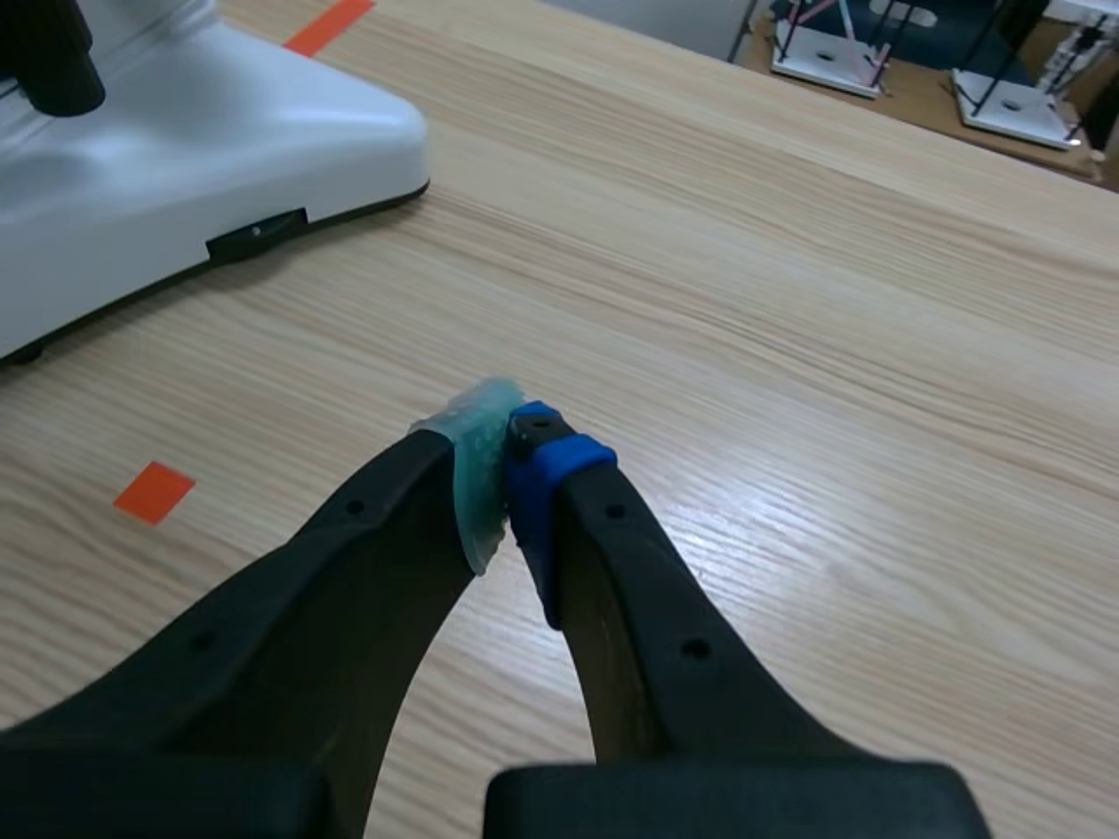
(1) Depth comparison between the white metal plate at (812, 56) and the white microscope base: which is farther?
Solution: white metal plate
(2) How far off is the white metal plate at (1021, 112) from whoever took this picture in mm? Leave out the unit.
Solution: 972
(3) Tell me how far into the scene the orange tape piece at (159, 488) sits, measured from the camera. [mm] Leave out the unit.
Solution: 241
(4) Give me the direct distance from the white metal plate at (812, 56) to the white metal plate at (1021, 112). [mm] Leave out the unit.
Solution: 311
